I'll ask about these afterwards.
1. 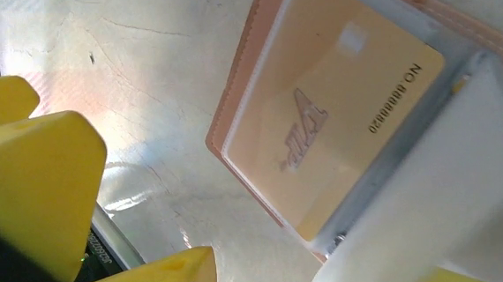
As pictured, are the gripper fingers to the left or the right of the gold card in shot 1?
left
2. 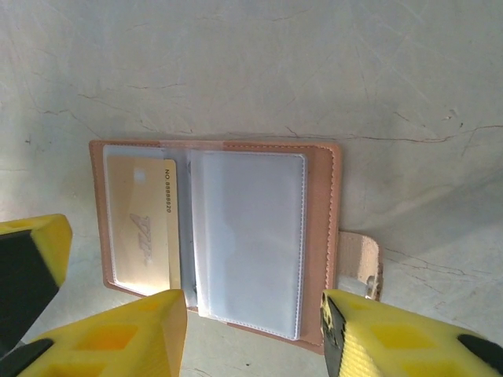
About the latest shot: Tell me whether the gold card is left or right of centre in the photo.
left
